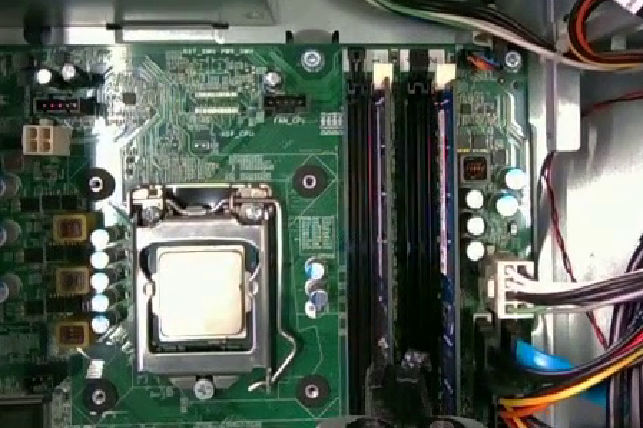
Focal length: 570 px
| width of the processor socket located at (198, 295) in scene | 1.2 inches |
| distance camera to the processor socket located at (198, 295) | 7.7 inches |
